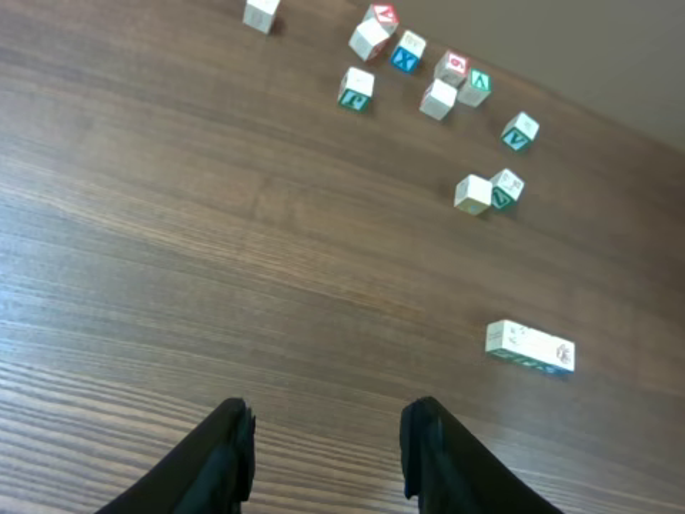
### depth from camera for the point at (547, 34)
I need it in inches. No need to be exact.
23in

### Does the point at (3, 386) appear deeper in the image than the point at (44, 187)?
no

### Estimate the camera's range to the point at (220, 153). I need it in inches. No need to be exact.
18in

